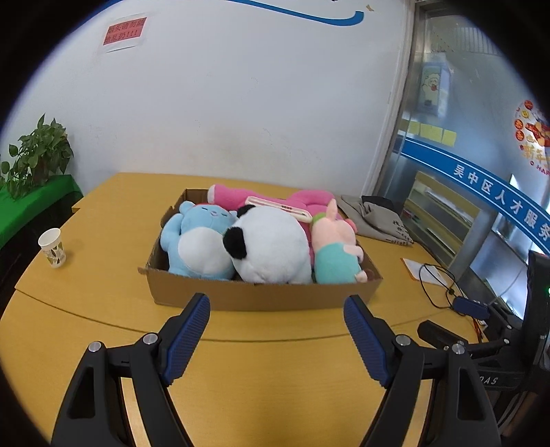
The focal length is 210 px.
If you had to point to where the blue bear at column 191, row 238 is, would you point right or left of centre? Left.
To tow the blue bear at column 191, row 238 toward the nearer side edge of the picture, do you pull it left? Yes.
